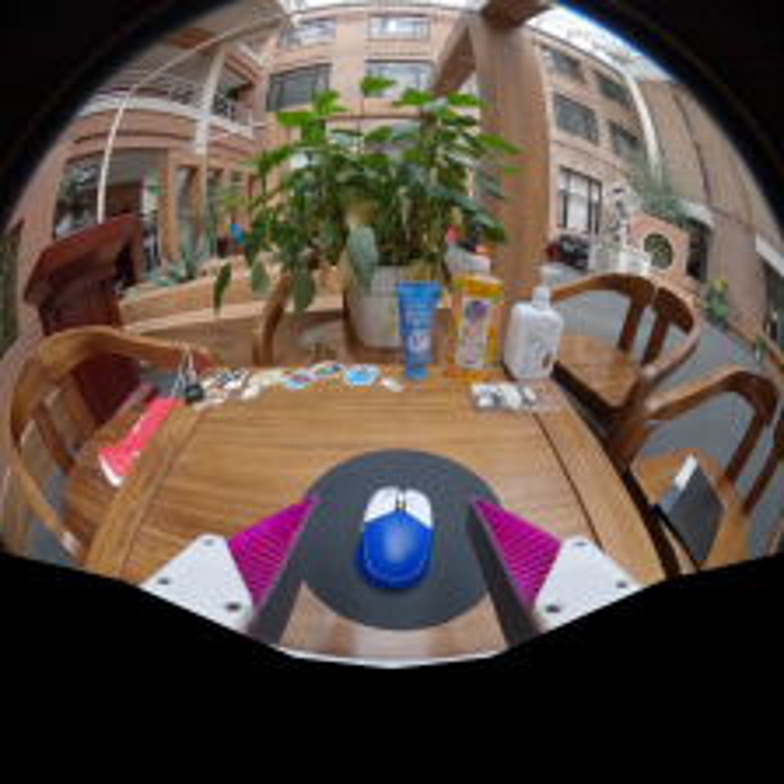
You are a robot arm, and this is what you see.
Prompt: Is the white container near (533, 337) closer to the image's left edge than to its right edge?
Response: no

Prompt: Which side edge, left or right, could the white container near (533, 337) reach with the shorter sideways trip?
Response: right

